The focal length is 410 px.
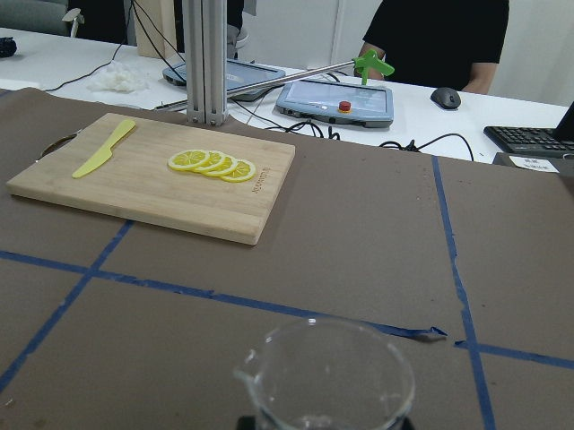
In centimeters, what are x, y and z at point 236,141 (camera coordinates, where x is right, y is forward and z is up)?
(-8.3, 66.1, 11.6)

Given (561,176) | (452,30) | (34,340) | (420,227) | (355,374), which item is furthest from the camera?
(452,30)

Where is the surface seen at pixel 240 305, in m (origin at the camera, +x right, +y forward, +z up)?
(-0.048, 0.420, -0.093)

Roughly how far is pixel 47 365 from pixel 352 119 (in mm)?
831

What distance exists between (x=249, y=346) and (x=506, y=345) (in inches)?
9.89

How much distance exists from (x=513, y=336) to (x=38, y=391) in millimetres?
436

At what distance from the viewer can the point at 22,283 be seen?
0.42 m

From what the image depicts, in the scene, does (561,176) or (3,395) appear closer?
(3,395)

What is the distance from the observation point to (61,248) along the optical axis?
18.19 inches

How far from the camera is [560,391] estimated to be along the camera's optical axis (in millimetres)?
370

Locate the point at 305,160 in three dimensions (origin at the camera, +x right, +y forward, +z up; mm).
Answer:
(28, 667, 85)

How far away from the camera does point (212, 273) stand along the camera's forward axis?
1.480 feet

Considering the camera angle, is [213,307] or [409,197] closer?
[213,307]

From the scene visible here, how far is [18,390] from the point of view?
1.083ft

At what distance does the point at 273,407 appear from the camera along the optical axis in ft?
0.59

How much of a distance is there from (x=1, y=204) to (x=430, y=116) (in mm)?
985

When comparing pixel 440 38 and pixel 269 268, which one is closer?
pixel 269 268

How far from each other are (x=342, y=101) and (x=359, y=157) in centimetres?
37.6

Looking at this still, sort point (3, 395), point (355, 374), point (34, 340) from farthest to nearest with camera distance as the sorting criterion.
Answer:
1. point (34, 340)
2. point (3, 395)
3. point (355, 374)

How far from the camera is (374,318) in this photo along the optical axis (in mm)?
421

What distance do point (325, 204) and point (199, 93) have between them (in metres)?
0.30

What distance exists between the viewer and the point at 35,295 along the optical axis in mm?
408

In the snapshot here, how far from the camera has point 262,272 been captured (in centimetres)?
45.9
